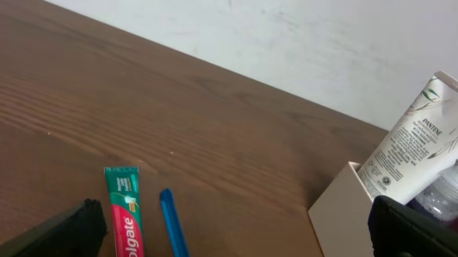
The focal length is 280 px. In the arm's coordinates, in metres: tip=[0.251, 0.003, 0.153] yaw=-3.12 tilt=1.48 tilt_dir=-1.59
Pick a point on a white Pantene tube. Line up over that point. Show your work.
White Pantene tube: pixel (450, 120)
Spot straight below the gripper: below the picture
Error right in the picture: about 0.202 m
Error up in the picture: about 0.141 m
Picture right, in the arm's axes = (cos(yaw), sin(yaw)) = (cos(-3.12), sin(-3.12)) = (-1.000, -0.022)
Picture up, in the arm's axes = (-sin(yaw), cos(yaw)) = (0.022, -1.000)
Move = error right * picture right + error up * picture up = 0.202 * (-1.000, -0.022) + 0.141 * (0.022, -1.000) = (-0.199, -0.145) m
New position = tip + move = (0.251, 0.003) + (-0.199, -0.145) = (0.052, -0.142) m
Length of the move = sqrt((-0.199)^2 + (-0.145)^2) = 0.246 m
Lined up before the move (within 0.02 m)? 0.246 >= 0.02, so no
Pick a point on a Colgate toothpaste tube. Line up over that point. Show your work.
Colgate toothpaste tube: pixel (121, 176)
Spot straight below the gripper: below the picture
Error right in the picture: about -0.055 m
Error up in the picture: about 0.143 m
Picture right, in the arm's axes = (cos(yaw), sin(yaw)) = (cos(-3.12), sin(-3.12)) = (-1.000, -0.022)
Picture up, in the arm's axes = (-sin(yaw), cos(yaw)) = (0.022, -1.000)
Move = error right * picture right + error up * picture up = -0.055 * (-1.000, -0.022) + 0.143 * (0.022, -1.000) = (0.058, -0.142) m
New position = tip + move = (0.251, 0.003) + (0.058, -0.142) = (0.309, -0.139) m
Length of the move = sqrt(0.058^2 + (-0.142)^2) = 0.153 m
Lined up before the move (within 0.02 m)? 0.153 >= 0.02, so no
